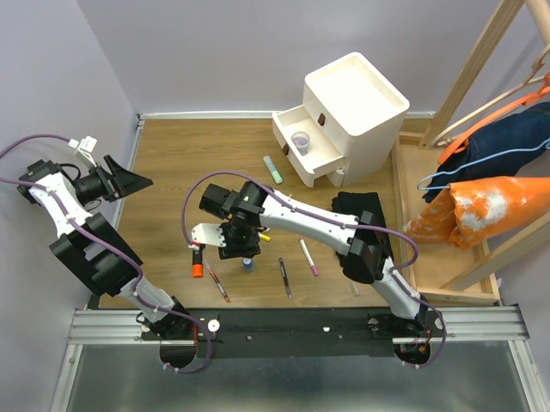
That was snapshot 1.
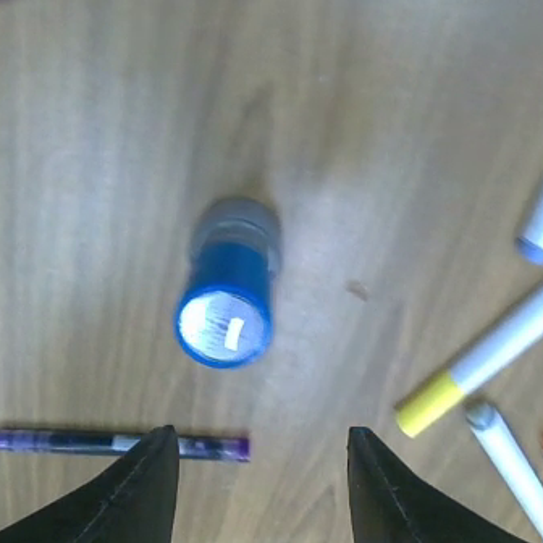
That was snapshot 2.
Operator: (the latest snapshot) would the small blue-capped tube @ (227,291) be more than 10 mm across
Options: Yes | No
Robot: Yes
